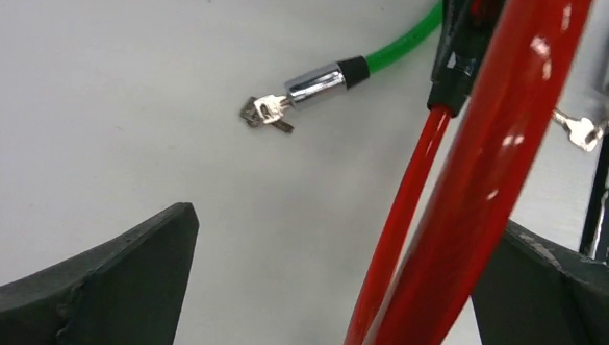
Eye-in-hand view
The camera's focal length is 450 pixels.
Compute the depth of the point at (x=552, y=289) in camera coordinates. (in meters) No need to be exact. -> 0.08 m
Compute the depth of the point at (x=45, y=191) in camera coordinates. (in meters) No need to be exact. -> 0.33 m
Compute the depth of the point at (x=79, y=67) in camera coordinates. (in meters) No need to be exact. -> 0.35 m
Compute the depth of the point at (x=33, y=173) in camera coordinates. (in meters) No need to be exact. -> 0.34 m
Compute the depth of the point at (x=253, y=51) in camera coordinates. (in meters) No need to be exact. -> 0.34 m
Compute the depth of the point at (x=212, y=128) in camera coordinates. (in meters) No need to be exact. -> 0.33 m
